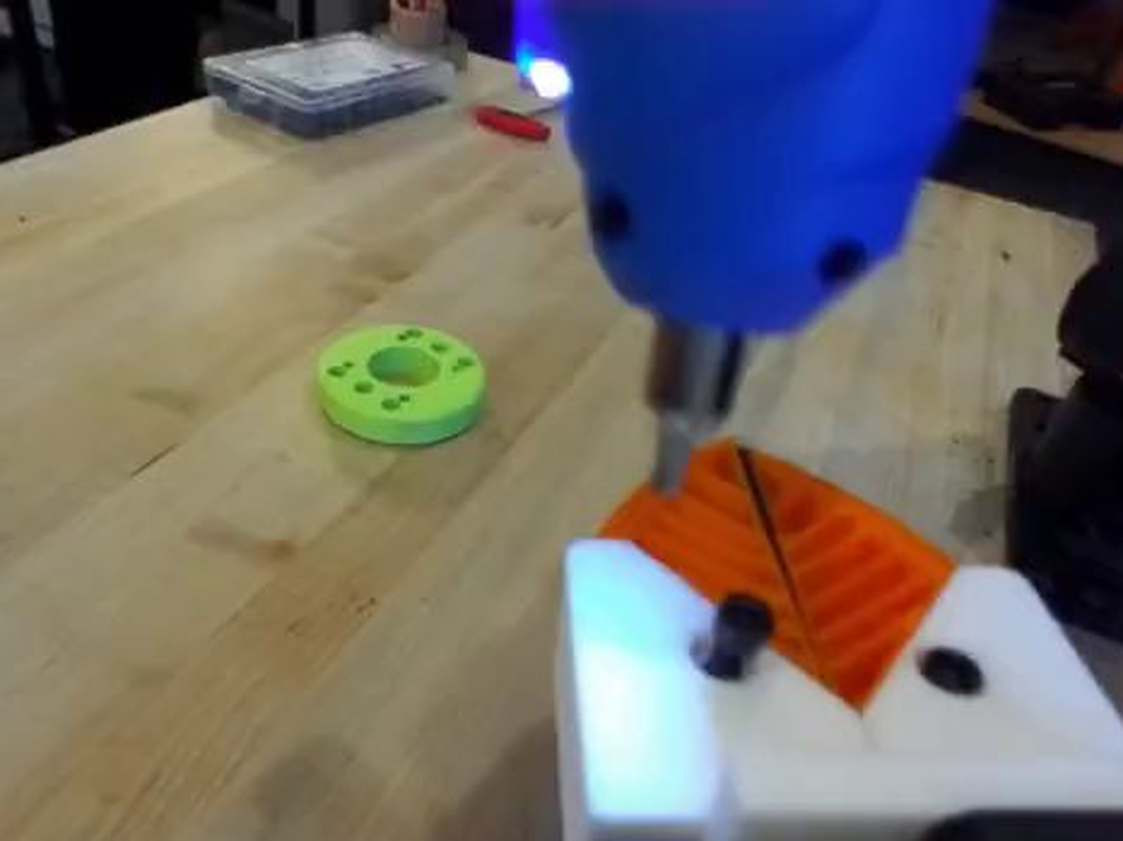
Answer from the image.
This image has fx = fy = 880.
the green disc located at (398, 374) width estimate:
3 in
